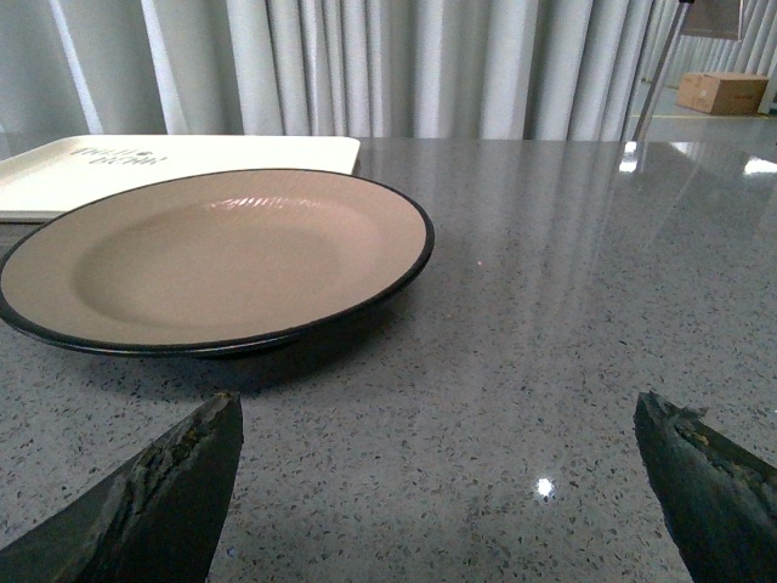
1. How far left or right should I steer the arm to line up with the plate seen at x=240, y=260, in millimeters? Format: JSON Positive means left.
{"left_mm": 102}
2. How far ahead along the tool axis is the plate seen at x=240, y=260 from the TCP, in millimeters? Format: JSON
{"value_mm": 198}
